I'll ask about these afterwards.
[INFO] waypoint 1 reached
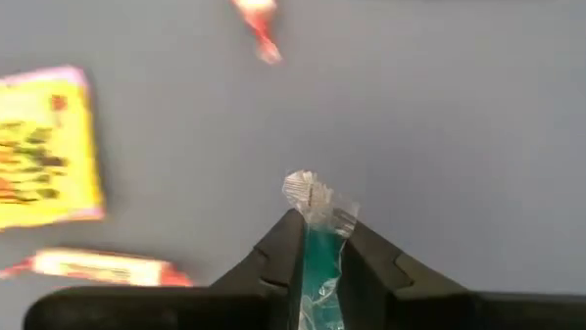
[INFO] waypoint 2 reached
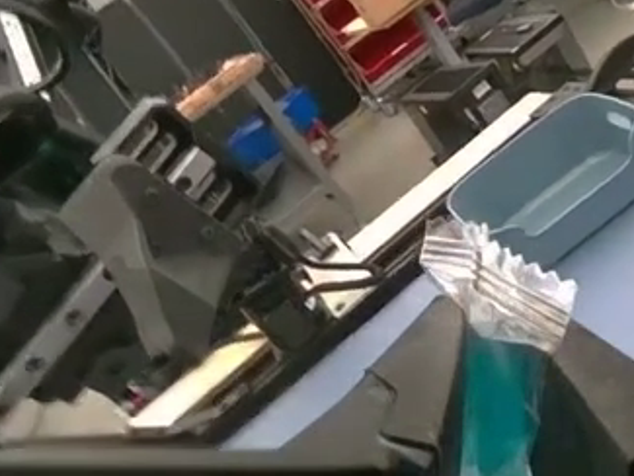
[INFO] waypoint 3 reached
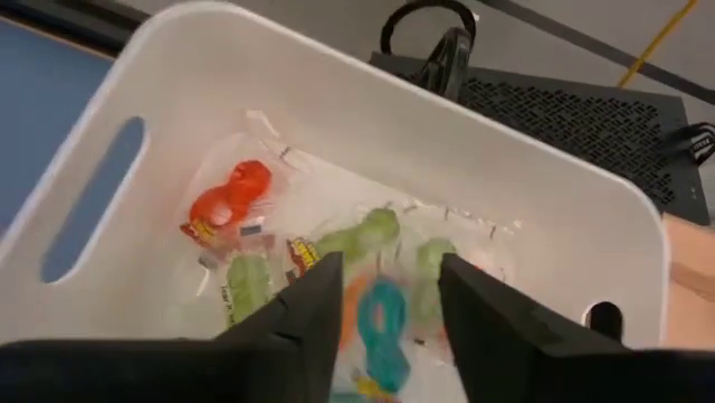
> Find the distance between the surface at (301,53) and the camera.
0.121 m
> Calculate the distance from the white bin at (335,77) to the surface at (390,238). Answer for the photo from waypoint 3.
0.073 m
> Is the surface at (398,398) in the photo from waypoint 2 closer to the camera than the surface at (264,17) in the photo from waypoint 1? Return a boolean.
True
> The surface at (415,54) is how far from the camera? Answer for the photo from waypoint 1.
0.119 m
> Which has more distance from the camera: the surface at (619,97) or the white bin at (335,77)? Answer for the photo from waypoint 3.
The surface at (619,97)
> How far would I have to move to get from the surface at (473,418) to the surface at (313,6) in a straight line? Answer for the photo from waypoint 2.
4.042 m
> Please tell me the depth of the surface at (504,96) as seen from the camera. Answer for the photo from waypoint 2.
2.143 m
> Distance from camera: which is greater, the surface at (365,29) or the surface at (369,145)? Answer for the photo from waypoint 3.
The surface at (365,29)
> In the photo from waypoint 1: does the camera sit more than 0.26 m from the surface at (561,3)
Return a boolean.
False
